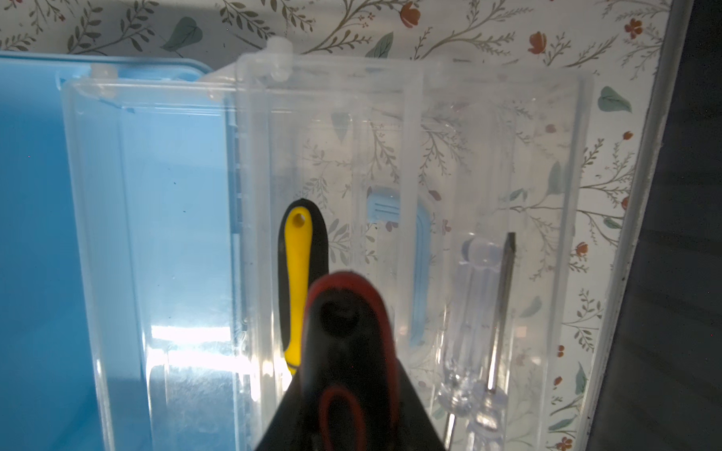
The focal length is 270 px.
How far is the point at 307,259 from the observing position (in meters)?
0.10

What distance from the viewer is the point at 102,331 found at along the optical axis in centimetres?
21.9

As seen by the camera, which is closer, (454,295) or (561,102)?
(454,295)

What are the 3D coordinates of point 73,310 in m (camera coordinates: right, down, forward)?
(-0.225, 0.063, 0.202)

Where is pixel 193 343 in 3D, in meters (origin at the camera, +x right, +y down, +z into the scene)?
(-0.145, 0.096, 0.229)

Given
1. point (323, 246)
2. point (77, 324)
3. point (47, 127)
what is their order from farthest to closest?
point (77, 324) > point (47, 127) > point (323, 246)

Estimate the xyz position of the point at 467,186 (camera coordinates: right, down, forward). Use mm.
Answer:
(90, -32, 231)

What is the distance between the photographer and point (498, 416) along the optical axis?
128mm

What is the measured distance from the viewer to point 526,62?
220 mm

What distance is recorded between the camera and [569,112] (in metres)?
0.23

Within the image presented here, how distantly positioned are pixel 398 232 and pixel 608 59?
0.713 feet

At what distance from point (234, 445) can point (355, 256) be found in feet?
0.65

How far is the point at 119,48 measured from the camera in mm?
193

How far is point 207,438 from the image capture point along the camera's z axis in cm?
24.2

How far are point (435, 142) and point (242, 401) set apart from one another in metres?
0.27

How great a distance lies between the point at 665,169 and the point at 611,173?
4.06 inches

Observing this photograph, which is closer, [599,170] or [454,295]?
[454,295]

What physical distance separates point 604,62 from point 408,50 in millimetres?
164

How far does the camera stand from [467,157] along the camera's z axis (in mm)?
227

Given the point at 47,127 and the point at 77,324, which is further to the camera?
the point at 77,324

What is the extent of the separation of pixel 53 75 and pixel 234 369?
0.737 feet

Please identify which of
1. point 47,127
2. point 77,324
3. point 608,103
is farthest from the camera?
point 608,103

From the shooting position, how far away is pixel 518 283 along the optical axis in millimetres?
249
